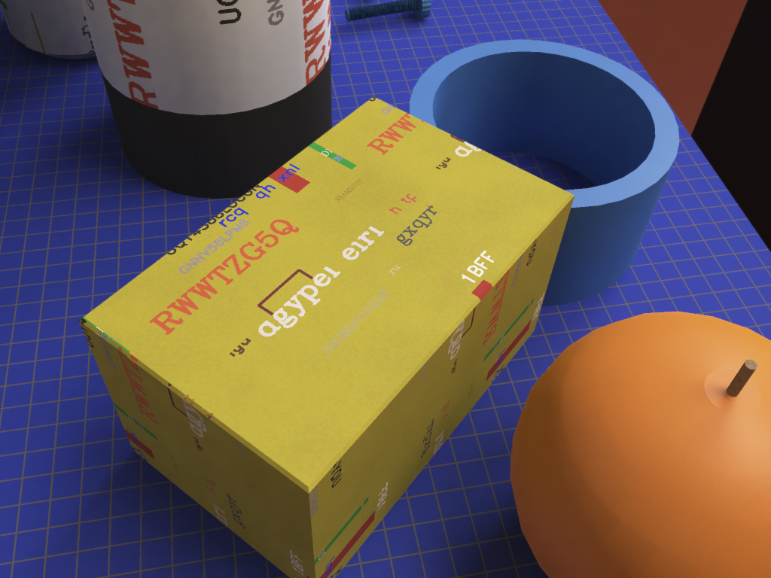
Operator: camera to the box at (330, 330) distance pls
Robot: 18.6cm
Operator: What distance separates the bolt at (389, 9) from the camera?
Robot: 38.5cm
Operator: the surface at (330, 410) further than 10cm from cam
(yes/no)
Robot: yes
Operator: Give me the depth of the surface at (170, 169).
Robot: 29.8cm
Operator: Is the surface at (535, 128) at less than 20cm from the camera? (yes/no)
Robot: no
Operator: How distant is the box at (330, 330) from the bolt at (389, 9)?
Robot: 24.8cm
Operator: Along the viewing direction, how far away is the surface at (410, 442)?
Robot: 20.7cm
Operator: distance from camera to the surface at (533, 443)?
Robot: 18.4cm
